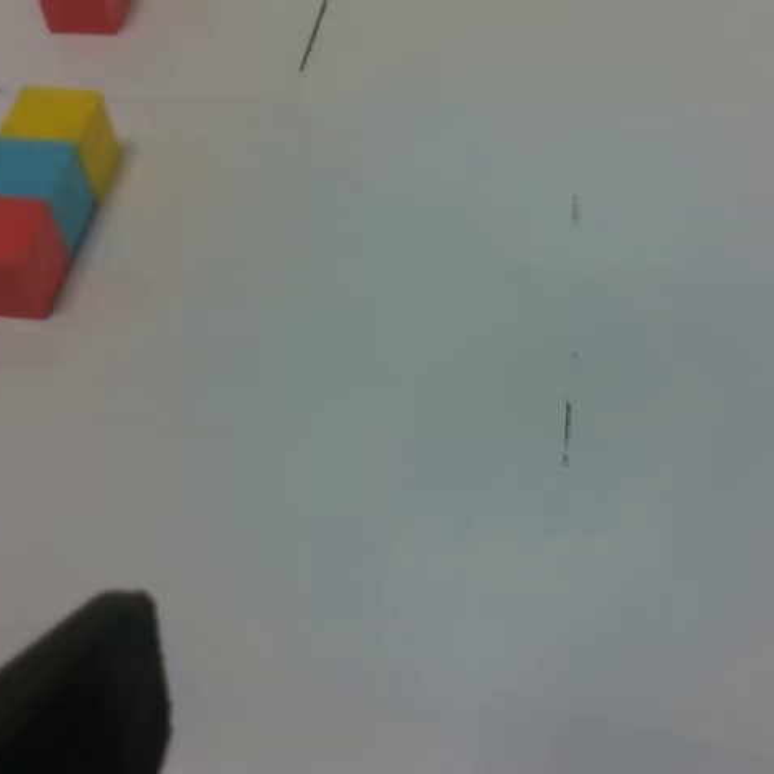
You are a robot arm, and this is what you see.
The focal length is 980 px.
### Side offset from my fingertips to the cyan-blue block @ (16, 168)? No need to be exact. Spell it out.
two hundred three millimetres to the left

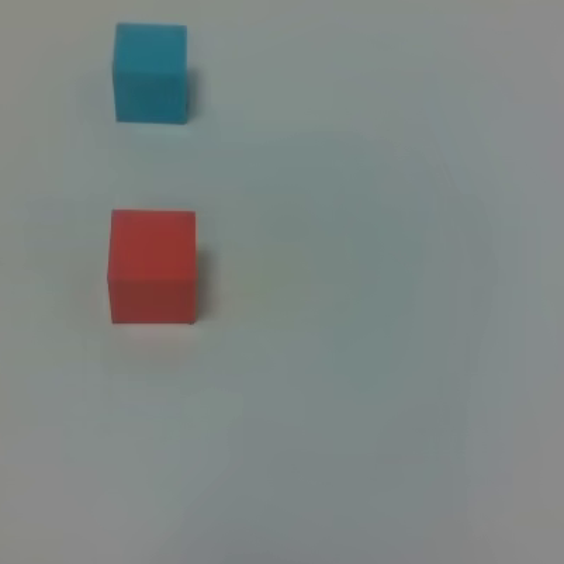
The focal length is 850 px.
### Side offset from my fingertips to the plain matte cyan-blue cube? No need to be exact. Spell it out.
forty-three millimetres to the left

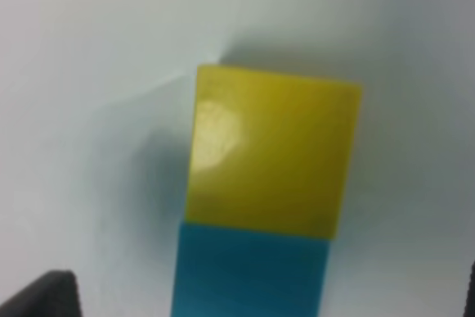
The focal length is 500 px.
### Side offset from my fingertips to the cyan-blue block? No need to be exact. Spell it out.
three millimetres to the left

